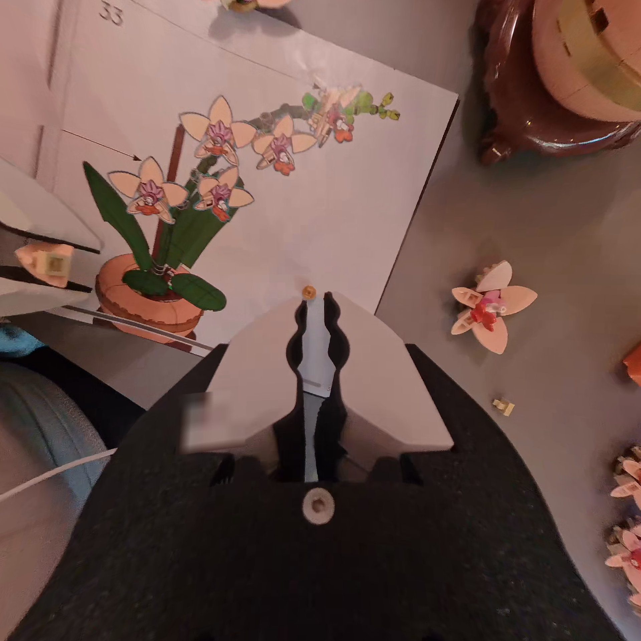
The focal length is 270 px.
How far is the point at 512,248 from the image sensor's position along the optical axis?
149 mm

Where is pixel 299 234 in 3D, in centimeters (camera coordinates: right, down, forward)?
(-1.2, -4.8, 14.9)

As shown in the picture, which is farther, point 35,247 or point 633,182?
point 633,182

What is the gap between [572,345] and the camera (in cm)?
15.9

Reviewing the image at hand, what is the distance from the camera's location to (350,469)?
0.567 ft

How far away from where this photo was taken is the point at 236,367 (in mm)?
84

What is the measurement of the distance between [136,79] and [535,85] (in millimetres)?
184

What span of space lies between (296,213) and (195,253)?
0.061 m

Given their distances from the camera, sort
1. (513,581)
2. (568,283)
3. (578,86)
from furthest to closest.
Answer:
(568,283) → (578,86) → (513,581)

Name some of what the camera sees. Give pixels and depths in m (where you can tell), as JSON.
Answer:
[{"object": "booklet", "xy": [329, 194], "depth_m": 0.145}, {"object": "tiny gold stud", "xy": [308, 292]}]

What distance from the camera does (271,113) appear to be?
13.8cm

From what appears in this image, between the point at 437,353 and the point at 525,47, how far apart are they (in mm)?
141

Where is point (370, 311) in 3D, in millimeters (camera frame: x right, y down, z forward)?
(29, -5, 157)

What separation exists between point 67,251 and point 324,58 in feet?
0.476

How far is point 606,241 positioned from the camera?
14.8 cm

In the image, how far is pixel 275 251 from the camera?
0.494 feet

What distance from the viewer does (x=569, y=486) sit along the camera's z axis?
0.177 meters

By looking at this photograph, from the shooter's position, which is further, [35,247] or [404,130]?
[404,130]
